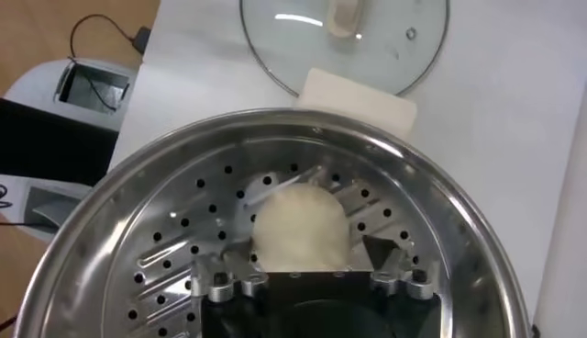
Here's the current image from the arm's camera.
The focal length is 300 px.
more distant: point (329, 106) or point (435, 90): Point (435, 90).
more distant: point (137, 93) or point (140, 174): Point (137, 93).
foreground pick, point (162, 44) vs point (14, 230): Point (162, 44).
point (524, 227) depth value: 39.7 centimeters.
true distance point (137, 93) to point (140, 174): 25.3 centimeters.
3D dist point (14, 230) to point (435, 90): 138.7 centimeters.
distance between point (162, 44) and point (329, 106): 31.5 centimeters.
